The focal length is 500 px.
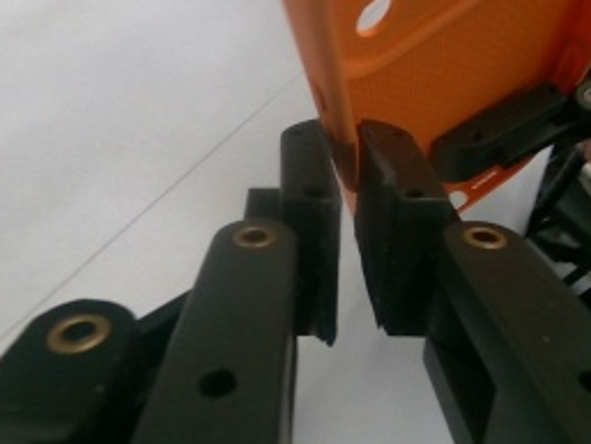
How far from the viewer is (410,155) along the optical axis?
0.098m

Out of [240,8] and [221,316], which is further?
[240,8]

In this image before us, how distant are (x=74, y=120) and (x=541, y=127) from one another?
0.680ft

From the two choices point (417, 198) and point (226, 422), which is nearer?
point (226, 422)

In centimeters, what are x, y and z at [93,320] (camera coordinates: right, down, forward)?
(-2.6, 1.3, 6.5)

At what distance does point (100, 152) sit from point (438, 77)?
179 mm

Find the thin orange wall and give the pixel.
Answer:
[343, 162]

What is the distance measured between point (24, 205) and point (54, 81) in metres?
0.071

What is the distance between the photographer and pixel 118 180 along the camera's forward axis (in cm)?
24.2

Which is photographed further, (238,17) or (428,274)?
(238,17)

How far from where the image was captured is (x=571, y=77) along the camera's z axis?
0.476 feet

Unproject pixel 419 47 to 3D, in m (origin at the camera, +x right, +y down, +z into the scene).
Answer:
(0.027, -0.038, 0.106)

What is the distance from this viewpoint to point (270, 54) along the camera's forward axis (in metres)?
0.330

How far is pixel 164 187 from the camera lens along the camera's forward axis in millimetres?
251

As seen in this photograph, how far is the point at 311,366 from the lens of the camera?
24.5cm

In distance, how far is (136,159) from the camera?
251 mm

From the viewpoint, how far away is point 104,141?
24.7cm

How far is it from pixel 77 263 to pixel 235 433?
19.0cm
